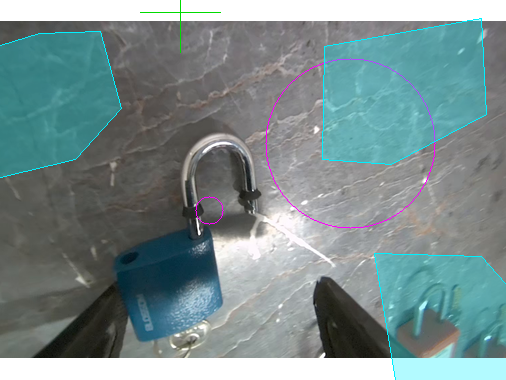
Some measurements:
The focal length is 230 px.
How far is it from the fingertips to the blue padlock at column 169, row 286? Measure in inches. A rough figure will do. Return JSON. {"result_in": 1}
